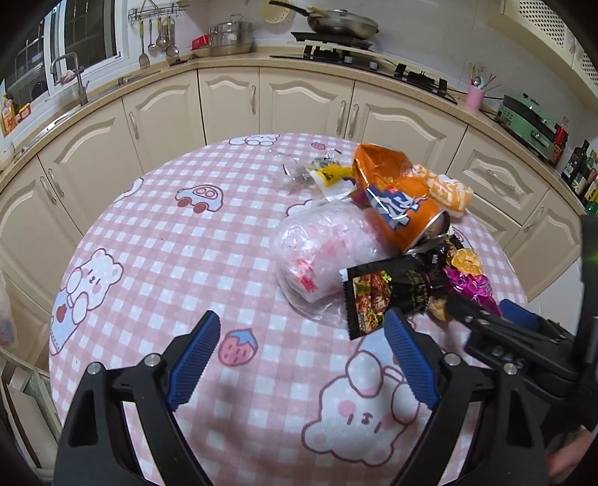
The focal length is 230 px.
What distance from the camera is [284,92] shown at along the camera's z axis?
752 millimetres

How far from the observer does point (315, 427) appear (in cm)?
11.7

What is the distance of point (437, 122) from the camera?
56.6cm

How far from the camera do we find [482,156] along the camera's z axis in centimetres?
54.6

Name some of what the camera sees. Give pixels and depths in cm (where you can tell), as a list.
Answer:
- crumpled clear plastic bag (317, 258)
- pink checked cartoon tablecloth (157, 239): 20.1 cm

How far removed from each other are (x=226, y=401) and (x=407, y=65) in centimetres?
116.4

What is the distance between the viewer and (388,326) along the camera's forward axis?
0.111m

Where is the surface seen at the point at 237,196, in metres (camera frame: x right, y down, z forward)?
(-0.071, -0.061, 0.246)

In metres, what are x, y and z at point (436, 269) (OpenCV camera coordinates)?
(0.122, 0.017, 0.182)

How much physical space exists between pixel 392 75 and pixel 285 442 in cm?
99.5

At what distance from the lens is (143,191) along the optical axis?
24.5 cm

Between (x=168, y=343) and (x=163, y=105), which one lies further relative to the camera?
(x=163, y=105)

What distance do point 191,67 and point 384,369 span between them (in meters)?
1.311

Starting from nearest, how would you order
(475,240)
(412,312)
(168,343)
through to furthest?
(168,343) < (412,312) < (475,240)

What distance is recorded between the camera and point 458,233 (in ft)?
0.786

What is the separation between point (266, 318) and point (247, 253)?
0.063m

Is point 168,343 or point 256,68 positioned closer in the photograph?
point 168,343

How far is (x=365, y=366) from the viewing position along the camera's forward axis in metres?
0.146
